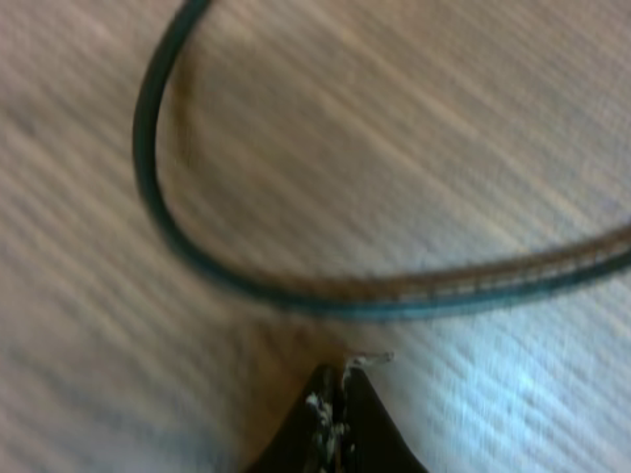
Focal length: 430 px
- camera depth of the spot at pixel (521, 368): 10.0 centimeters.
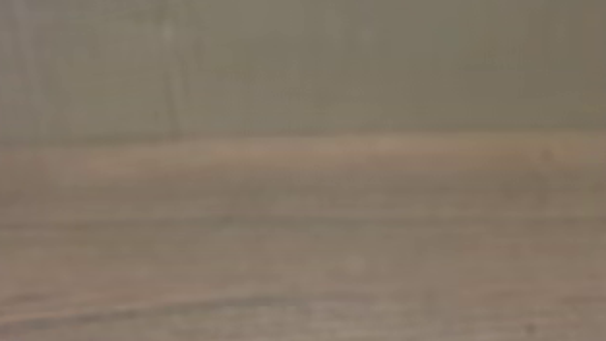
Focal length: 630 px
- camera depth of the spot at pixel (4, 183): 59.1 centimeters.
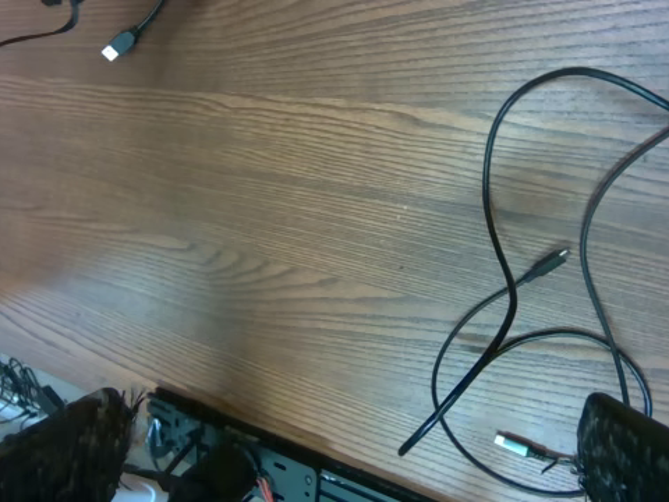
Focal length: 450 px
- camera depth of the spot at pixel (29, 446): 7.1 centimeters.
